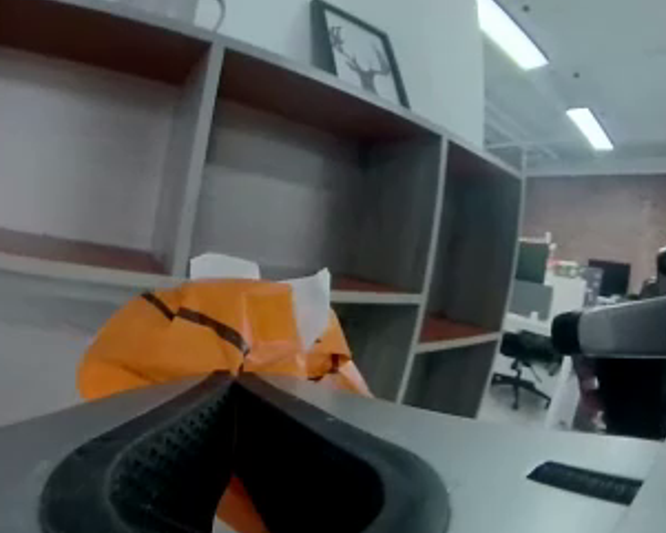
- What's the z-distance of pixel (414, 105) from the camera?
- 57.9 cm.
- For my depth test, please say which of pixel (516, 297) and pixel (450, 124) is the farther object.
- Pixel (516, 297).
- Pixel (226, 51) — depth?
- 24.4 cm.
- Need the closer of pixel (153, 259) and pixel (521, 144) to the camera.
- Pixel (153, 259).
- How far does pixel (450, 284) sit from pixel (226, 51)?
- 59.3 cm.
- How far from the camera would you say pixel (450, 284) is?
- 69.3 cm.
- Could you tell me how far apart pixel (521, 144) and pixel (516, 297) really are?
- 262.3 cm.
